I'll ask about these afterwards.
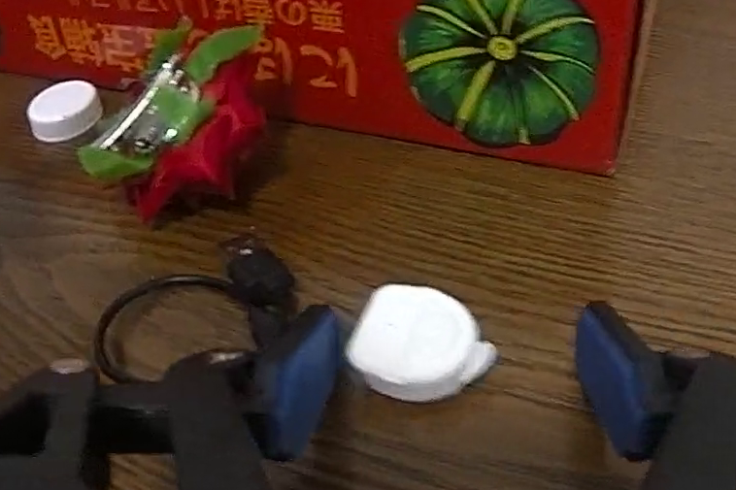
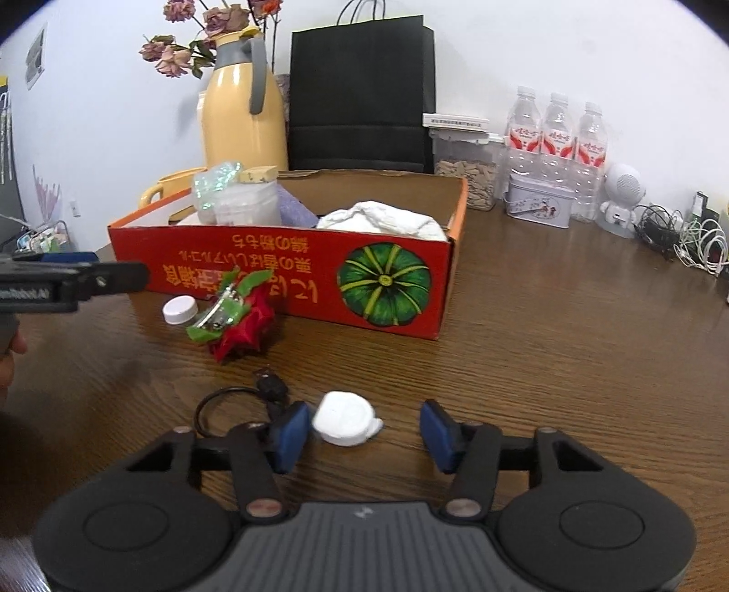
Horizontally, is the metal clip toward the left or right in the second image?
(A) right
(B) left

(B) left

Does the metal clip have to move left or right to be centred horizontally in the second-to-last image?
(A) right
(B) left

(A) right

